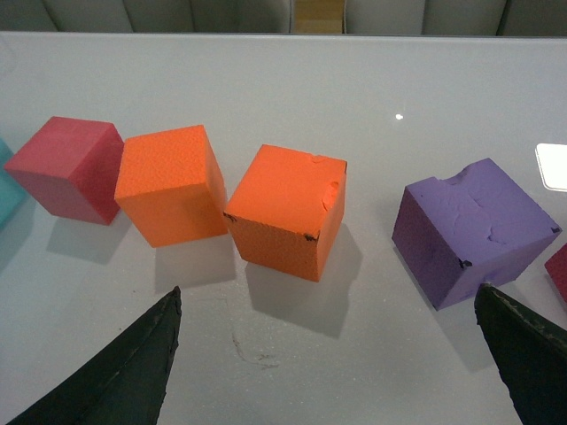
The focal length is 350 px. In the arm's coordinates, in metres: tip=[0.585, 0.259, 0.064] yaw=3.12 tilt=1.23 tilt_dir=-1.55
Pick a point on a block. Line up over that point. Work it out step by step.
Block: pixel (469, 229)
Spot straight below the gripper: (324, 406)
Error right in the image ≈ 0.086 m
Error up in the image ≈ 0.070 m
Image right, in the arm's axes = (cos(yaw), sin(yaw)) = (cos(3.12), sin(3.12)) = (-1.000, 0.022)
Image up, in the arm's axes = (-sin(yaw), cos(yaw)) = (-0.022, -1.000)
Move = error right × image right + error up × image up = 0.086 × (-1.000, 0.022) + 0.070 × (-0.022, -1.000) = (-0.088, -0.068) m
Target = tip + move = (0.585, 0.259) + (-0.088, -0.068) = (0.497, 0.191) m
Length of the move = √((-0.088)² + (-0.068)²) = 0.111 m
Lined up already (within 0.02 m)? 0.111 ≥ 0.02, so no
